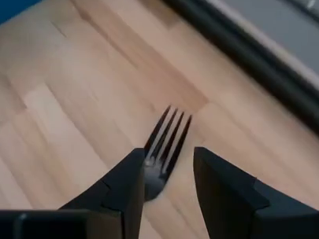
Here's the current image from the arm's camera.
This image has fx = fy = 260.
The dark satin-metal fork at pixel 165,147 has a depth from the camera of 0.187 m.
